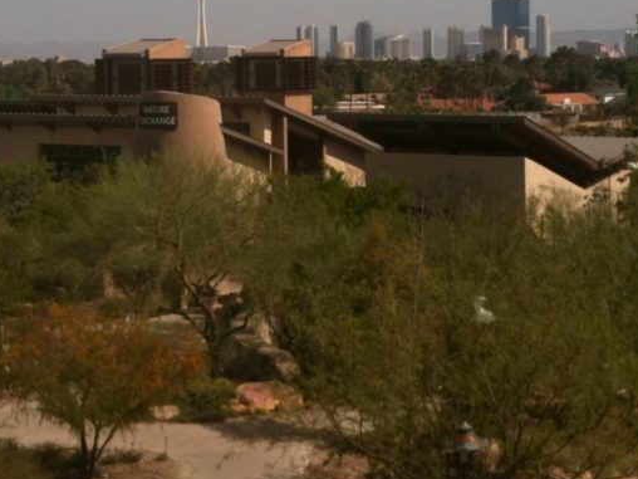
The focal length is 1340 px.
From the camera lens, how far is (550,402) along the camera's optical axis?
50.0 feet

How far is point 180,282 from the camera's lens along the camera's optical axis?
3063cm

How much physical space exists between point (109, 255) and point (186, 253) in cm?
204

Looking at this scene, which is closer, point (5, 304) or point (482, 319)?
point (482, 319)

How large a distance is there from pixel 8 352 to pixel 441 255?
10.8m

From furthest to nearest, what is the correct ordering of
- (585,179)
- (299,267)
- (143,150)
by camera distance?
(585,179) > (143,150) > (299,267)

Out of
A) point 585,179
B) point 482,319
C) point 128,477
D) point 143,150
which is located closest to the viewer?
point 482,319

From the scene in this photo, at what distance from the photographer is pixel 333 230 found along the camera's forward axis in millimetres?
31090

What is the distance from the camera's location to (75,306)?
2466cm

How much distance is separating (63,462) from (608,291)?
30.0ft

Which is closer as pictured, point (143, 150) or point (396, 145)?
point (143, 150)

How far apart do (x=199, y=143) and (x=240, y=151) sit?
4.16 m

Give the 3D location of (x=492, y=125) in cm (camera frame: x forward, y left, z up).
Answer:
(4407, -572, 376)

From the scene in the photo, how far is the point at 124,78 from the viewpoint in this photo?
51.3 metres

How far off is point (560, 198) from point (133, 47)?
2080cm

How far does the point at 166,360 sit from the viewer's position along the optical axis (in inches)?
816

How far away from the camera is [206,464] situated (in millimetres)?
21986

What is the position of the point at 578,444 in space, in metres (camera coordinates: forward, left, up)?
(15.59, -3.00, -2.37)

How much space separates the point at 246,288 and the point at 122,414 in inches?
345

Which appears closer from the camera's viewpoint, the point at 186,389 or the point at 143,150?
the point at 186,389

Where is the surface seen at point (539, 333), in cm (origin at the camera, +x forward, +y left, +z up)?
(1499, -246, -105)

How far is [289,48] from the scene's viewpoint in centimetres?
4968

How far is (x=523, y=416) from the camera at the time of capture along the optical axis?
15.4 m
